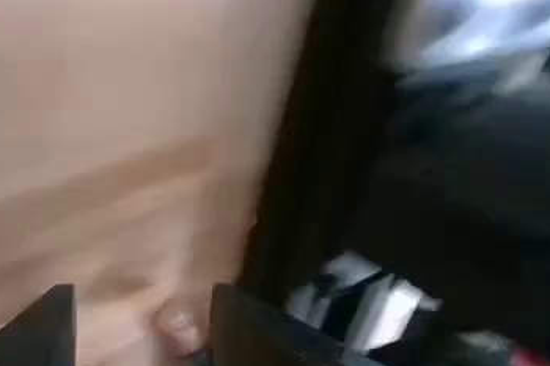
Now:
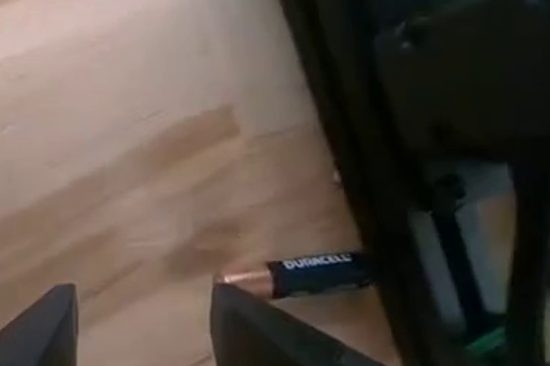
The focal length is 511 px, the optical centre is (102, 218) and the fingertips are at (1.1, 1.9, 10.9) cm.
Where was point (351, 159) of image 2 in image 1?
[277, 217]
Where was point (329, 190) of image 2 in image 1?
[239, 234]
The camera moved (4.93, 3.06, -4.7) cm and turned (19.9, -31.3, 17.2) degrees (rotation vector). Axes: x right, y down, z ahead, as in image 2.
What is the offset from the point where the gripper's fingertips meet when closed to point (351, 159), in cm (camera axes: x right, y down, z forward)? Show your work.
Match in image 1: (277, 217)
Lens distortion: small
With the camera's turn undone = (277, 217) rotated by (-19.9, 31.3, -17.2) degrees = (759, 307)
Shift in x = 759 − 351 = 408 px
Pixels from centre = 759 − 102 = 657 px
Depth = (focal length × move right − pixels from centre × move ahead) / shift = (511 × 4.93 − 657 × (-4.7)) / 408 = (2519.23 − (-3087.9)) / 408 = 5607.13 / 408 = 13.7 cm
Right of the camera = (x − centre x) × depth / focal length = (351 − 102) × 13.7 / 511 = 6.7 cm
Down from the camera = (y − centre y) × depth / focal length = (159 − 218) × 13.7 / 511 = -1.6 cm
Offset = (right, down, depth) − fingertips = (6.7, -1.6, 13.7) − (1.1, 1.9, 10.9) = (5.6, -3.5, 2.8) cm
Is that point where the fingertips would close? no
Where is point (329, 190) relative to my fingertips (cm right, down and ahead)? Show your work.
Match in image 1: (239, 234)
Lens distortion: small
With the camera's turn undone = (239, 234) rotated by (-19.9, 31.3, -17.2) degrees = (697, 348)
Shift in x = 697 − 329 = 368 px
Pixels from centre = 697 − 102 = 595 px
Depth = (focal length × move right − pixels from centre × move ahead) / shift = (511 × 4.93 − 595 × (-4.7)) / 368 = (2519.23 − (-2796.5)) / 368 = 5315.73 / 368 = 14.4 cm
Right of the camera = (x − centre x) × depth / focal length = (329 − 102) × 14.4 / 511 = 6.4 cm
Down from the camera = (y − centre y) × depth / focal length = (190 − 218) × 14.4 / 511 = -0.8 cm
Offset = (right, down, depth) − fingertips = (6.4, -0.8, 14.4) − (1.1, 1.9, 10.9) = (5.3, -2.7, 3.5) cm
Is that point where the fingertips would close? no
